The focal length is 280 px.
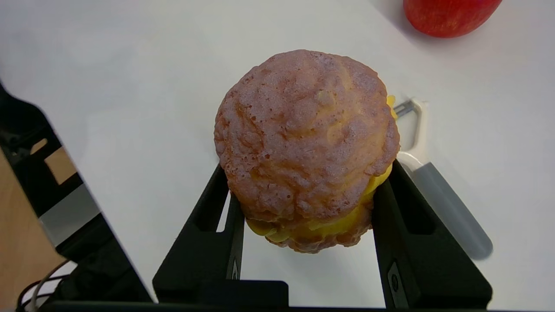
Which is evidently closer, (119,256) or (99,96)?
(99,96)

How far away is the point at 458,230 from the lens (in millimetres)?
238

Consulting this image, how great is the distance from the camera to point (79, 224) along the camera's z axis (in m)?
0.374

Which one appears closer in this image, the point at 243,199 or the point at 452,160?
the point at 243,199

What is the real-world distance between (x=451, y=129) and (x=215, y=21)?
0.273 metres

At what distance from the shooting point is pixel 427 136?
273 millimetres

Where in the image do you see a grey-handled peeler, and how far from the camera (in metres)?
[438,190], 0.245 metres

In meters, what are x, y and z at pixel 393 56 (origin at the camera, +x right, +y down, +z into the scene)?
(0.119, -0.108, 0.295)

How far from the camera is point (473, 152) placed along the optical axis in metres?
0.267

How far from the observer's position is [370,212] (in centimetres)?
11.7

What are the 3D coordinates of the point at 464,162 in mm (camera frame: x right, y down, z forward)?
(175, 2, 265)

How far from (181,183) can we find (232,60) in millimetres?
140

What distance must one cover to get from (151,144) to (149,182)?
0.039 metres

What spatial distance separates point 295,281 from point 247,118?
0.200 m

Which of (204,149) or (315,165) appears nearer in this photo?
(315,165)

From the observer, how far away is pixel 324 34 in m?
0.305

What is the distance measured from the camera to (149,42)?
31.3cm

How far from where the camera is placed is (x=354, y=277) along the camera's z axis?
25.1 cm
